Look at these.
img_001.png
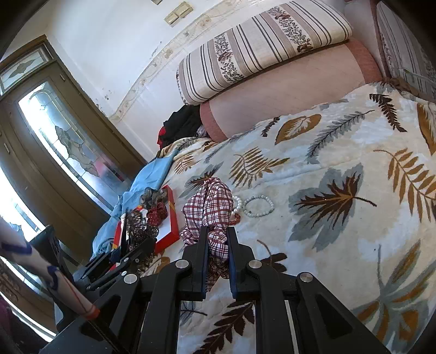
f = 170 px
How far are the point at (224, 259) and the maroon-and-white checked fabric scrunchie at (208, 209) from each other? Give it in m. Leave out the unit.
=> 0.040
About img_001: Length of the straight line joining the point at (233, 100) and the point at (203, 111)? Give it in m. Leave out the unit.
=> 0.176
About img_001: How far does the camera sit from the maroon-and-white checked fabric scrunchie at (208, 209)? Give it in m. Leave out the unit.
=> 0.123
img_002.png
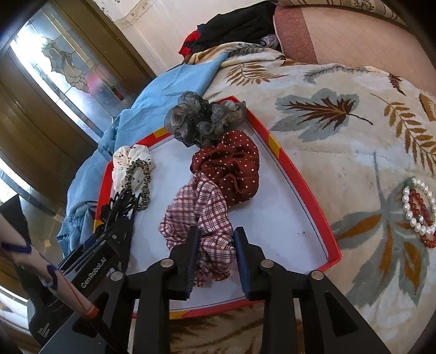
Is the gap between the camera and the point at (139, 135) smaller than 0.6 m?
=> Yes.
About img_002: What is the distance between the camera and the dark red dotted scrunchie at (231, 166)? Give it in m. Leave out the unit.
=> 0.149
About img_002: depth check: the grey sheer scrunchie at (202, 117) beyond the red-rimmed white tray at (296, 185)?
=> Yes.
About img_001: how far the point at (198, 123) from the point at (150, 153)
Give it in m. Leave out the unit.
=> 0.821
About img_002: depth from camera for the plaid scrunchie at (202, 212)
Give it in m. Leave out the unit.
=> 0.128
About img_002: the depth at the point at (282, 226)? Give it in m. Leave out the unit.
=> 0.139
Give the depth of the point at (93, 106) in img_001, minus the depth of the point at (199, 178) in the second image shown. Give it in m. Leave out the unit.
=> 0.912
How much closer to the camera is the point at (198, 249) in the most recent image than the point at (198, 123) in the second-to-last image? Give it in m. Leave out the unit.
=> 0.704
